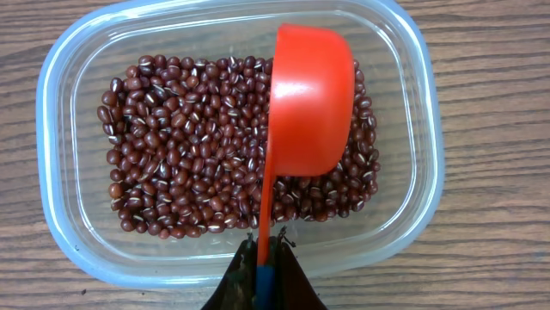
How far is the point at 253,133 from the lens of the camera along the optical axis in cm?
14.7

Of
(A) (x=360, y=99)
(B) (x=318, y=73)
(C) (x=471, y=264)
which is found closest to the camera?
(B) (x=318, y=73)

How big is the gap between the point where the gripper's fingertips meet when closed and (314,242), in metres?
0.089

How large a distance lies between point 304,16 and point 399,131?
0.322 ft

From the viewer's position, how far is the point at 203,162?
0.483 feet

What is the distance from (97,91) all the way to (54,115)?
0.084 m

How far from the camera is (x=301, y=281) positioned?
0.216 ft

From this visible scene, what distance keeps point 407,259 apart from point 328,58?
14.4 cm

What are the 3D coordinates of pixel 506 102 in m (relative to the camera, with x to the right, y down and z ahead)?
(0.154, -0.033, 0.182)

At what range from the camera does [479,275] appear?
175 mm

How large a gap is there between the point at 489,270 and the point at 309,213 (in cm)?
12.9

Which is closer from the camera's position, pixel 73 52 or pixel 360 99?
pixel 73 52

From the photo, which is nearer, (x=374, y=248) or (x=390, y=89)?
(x=374, y=248)

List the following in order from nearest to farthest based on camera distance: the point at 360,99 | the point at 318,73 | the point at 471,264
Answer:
the point at 318,73
the point at 360,99
the point at 471,264

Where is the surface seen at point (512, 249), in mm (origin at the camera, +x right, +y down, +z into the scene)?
(153, 61, 176)

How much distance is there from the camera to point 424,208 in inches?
4.19

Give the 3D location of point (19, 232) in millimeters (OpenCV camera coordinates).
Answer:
(-164, 51, 179)

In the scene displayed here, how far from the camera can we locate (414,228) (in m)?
0.106

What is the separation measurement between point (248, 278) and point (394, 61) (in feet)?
0.564

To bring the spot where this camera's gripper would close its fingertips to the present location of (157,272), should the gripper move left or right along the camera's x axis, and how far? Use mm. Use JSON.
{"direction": "left", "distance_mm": 44}

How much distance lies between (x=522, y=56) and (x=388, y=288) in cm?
17.6

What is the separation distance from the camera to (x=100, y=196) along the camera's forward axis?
18.0 cm

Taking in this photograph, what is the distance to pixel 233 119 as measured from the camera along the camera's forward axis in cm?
14.7

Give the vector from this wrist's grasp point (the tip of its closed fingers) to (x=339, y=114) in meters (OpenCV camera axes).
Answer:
(0.023, -0.048, 0.001)

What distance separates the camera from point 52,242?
0.179 metres

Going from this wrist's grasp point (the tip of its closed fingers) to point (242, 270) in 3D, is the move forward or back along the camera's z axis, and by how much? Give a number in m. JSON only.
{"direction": "back", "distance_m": 0.025}

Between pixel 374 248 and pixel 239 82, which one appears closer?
pixel 374 248
